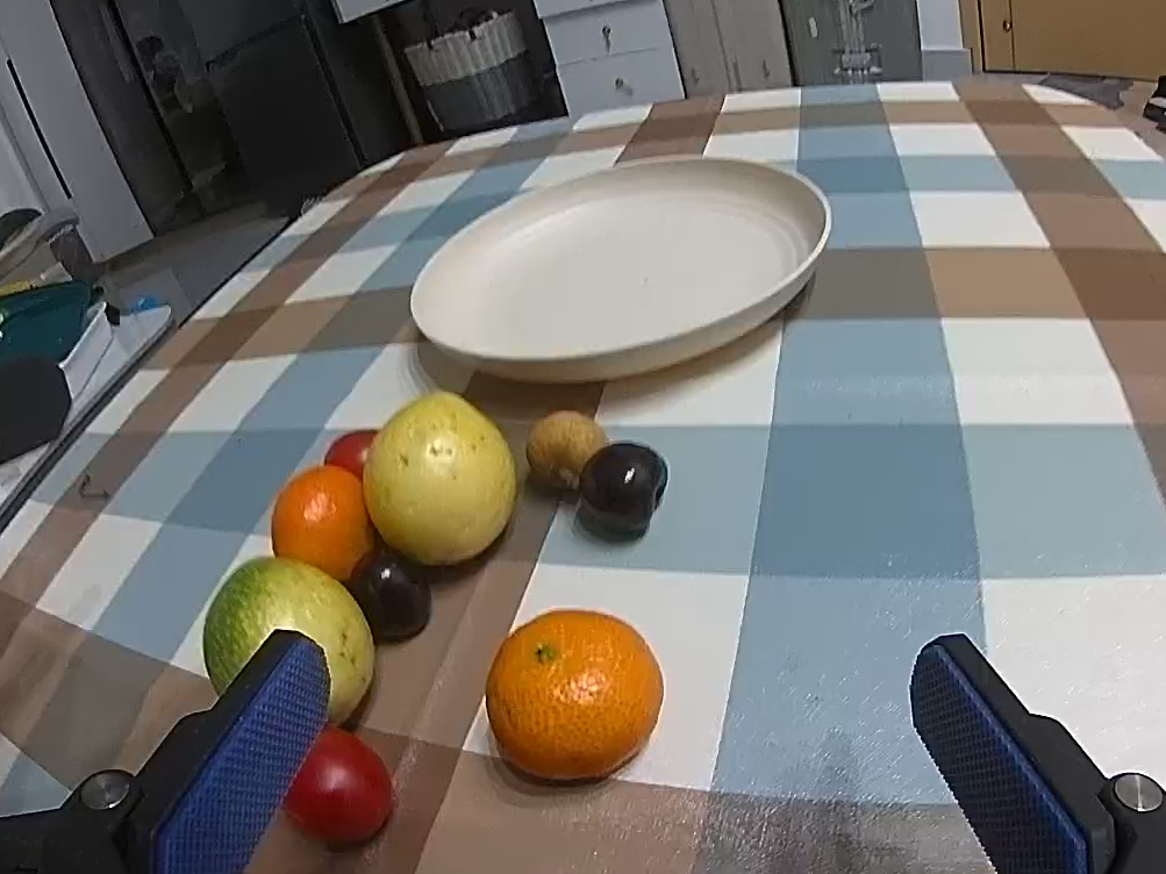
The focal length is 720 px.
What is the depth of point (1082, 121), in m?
0.408
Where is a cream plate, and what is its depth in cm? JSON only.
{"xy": [627, 270], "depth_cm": 34.3}
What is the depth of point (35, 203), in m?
2.551
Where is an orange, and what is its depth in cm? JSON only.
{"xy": [574, 685], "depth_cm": 14.8}
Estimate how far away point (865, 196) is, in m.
0.364
